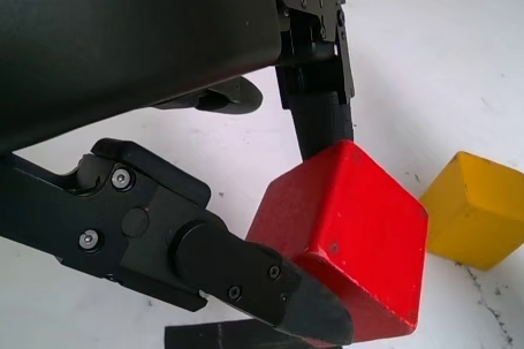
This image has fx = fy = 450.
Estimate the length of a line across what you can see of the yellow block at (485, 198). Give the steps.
Physical span ≈ 6.3 cm
Edges: (462, 264), (498, 163)
Apparent span = sqrt((498 - 462)^2 + (264 - 163)^2) = 107 px
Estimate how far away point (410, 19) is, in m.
0.46
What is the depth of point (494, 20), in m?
0.51
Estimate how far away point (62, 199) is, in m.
0.08
